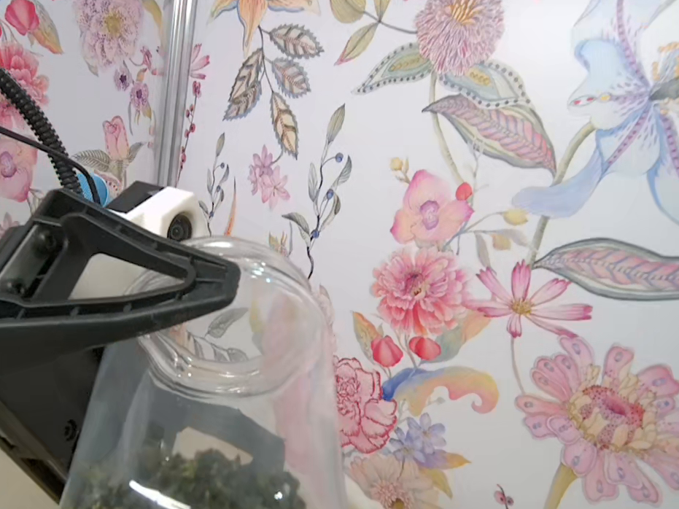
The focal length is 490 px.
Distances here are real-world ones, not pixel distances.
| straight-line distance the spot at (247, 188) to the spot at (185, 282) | 688 mm |
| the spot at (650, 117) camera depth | 533 mm |
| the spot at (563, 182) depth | 570 mm |
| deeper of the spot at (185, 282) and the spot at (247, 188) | The spot at (247, 188) |
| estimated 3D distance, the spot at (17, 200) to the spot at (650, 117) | 792 mm |
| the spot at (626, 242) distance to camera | 543 mm |
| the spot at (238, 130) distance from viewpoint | 818 mm |
